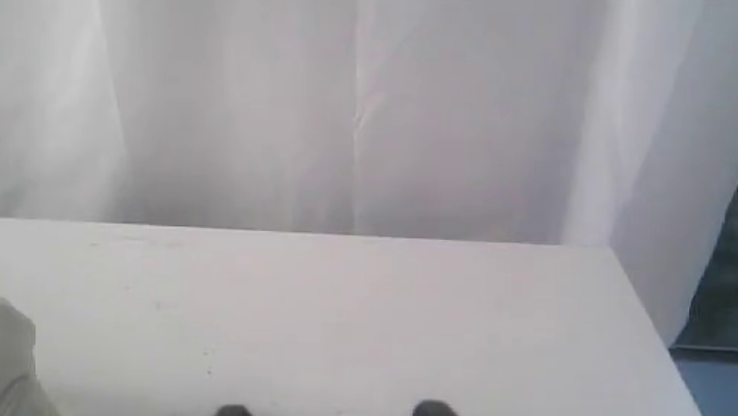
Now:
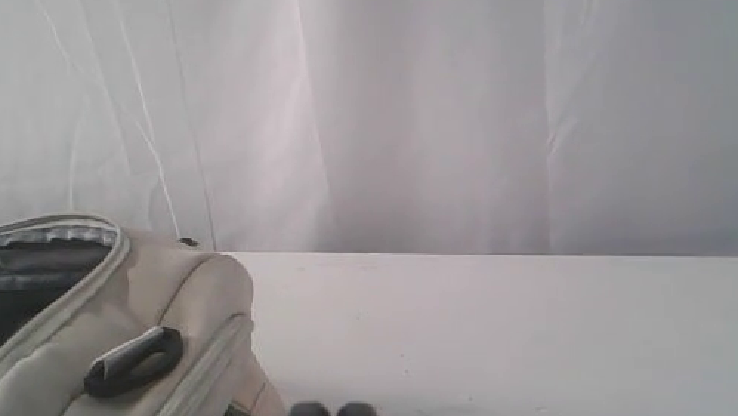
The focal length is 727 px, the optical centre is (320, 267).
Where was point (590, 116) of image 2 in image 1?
[397, 96]
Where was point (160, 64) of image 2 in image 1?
out of view
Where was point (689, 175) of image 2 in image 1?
[482, 160]
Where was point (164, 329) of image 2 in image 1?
out of view
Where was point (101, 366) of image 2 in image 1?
out of view
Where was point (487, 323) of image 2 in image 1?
[291, 312]
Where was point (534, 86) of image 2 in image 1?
[345, 61]
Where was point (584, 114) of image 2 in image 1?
[392, 94]
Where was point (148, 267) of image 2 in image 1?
out of view
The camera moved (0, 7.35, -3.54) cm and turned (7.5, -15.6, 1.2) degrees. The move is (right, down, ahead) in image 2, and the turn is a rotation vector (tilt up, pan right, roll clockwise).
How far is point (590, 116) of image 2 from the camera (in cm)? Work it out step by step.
Same point in image 1: (397, 96)
Lens distortion: small
Corrected for the turn = (397, 96) rotated by (-7.5, 15.6, -1.2) degrees = (602, 183)
Disparity in y = 183 - 116 = 67 px
Pixels from centre = 183 - 267 = -84 px
Depth = (focal length · move down - pixels from centre · move ahead) / disparity = (727 · 7.35 - (-84) · (-3.54)) / 67 = (5343.45 - 297.36) / 67 = 5046.09 / 67 = 75.3 cm
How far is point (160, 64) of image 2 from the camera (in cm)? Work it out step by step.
Same point in image 1: out of view, so can't triangulate
Depth by eye ≈ 82.8 cm
